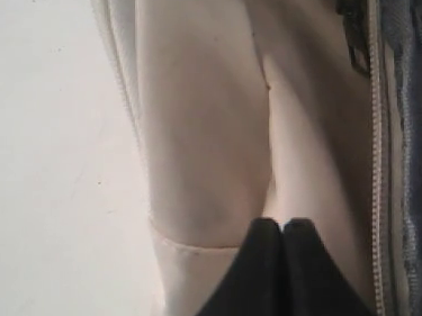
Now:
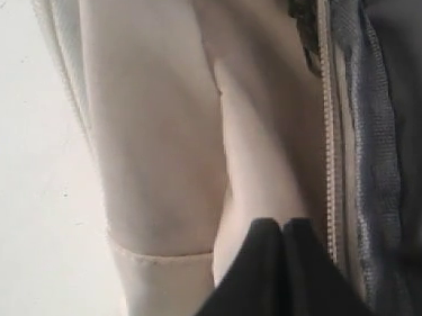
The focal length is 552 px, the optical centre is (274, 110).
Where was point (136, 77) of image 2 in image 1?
[187, 68]
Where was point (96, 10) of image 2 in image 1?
[151, 1]
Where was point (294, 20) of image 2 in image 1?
[341, 17]
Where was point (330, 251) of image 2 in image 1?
[373, 250]
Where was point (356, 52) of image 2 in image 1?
[407, 50]
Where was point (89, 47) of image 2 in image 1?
[143, 37]
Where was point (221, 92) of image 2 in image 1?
[269, 87]
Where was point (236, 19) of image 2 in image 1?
[283, 14]
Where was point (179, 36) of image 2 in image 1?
[230, 29]
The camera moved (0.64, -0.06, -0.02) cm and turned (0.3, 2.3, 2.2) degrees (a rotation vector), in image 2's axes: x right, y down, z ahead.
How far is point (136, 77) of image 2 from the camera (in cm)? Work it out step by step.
In image 1: (187, 68)
Lens distortion: small
Corrected for the turn = (187, 68) rotated by (-0.3, -2.3, -2.2) degrees = (163, 74)
Disparity in x = 163 - 136 = 27 px
Pixels from centre = 163 - 274 = -111 px
Depth = (focal length × move right - pixels from centre × move ahead) / disparity = (552 × 0.64 - (-111) × (-0.02)) / 27 = (353.28 - 2.22) / 27 = 351.06 / 27 = 13.0 cm
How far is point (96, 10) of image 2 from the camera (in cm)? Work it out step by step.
In image 1: (151, 1)
Lens distortion: small
Corrected for the turn = (151, 1) rotated by (-0.3, -2.3, -2.2) degrees = (124, 8)
Disparity in x = 124 - 96 = 28 px
Pixels from centre = 124 - 274 = -150 px
Depth = (focal length × move right - pixels from centre × move ahead) / disparity = (552 × 0.64 - (-150) × (-0.02)) / 28 = (353.28 - 3) / 28 = 350.28 / 28 = 12.5 cm
